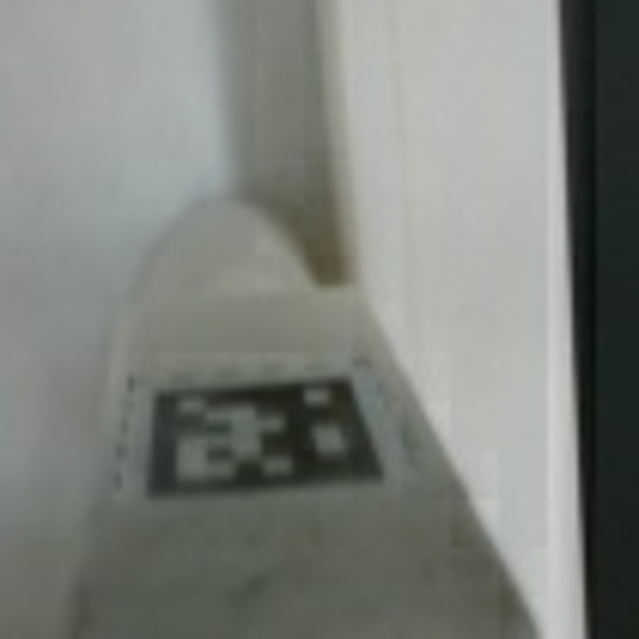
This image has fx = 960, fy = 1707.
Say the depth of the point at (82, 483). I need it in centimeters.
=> roughly 15.2 cm
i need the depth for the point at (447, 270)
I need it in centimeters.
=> roughly 13.1 cm
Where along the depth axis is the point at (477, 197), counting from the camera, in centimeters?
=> roughly 13.0 cm
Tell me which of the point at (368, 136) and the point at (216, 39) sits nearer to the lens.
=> the point at (368, 136)
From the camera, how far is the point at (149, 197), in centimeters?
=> roughly 14.8 cm
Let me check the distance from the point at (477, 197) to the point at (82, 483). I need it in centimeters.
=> roughly 6.7 cm
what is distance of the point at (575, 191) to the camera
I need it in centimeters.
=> roughly 16.0 cm
